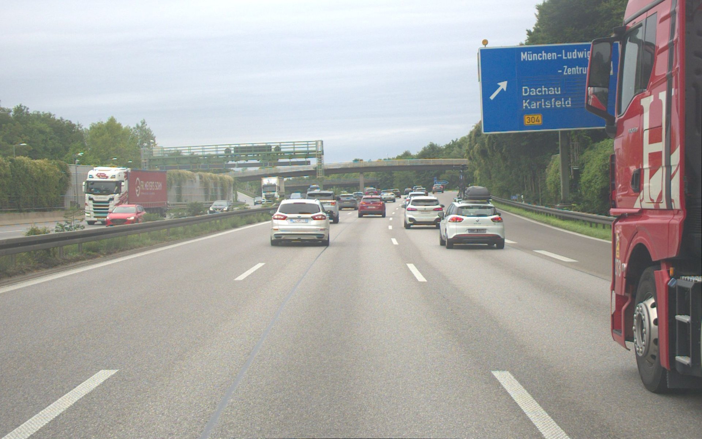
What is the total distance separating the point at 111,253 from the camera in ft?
105

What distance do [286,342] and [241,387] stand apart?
10.1 ft

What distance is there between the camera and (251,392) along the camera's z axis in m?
10.0

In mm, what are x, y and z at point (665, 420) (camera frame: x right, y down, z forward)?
(2250, 1448, 8904)

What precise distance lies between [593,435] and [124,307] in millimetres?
10286

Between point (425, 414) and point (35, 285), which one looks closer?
point (425, 414)

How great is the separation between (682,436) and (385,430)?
196cm

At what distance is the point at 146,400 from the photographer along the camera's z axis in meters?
9.44

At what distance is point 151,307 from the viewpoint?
17.5 m

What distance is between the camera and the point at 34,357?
11956mm

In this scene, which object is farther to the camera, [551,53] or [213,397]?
[551,53]

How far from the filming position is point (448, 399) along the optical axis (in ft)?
31.5

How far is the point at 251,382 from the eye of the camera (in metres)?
10.4

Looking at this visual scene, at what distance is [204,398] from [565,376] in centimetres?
326

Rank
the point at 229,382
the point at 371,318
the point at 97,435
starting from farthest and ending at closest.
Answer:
the point at 371,318 > the point at 229,382 > the point at 97,435

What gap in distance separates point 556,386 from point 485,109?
63547 mm

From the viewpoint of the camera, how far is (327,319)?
15897 mm

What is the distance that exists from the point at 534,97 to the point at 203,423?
65786 millimetres

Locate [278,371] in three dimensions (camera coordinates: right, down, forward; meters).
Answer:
(-0.62, 1.38, 11.11)

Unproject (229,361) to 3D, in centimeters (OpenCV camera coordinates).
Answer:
(-113, 138, 1183)

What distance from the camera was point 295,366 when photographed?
1154 cm

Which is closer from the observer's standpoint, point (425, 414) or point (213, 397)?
point (425, 414)

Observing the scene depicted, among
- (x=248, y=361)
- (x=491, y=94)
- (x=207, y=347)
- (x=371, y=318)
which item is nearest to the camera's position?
(x=248, y=361)
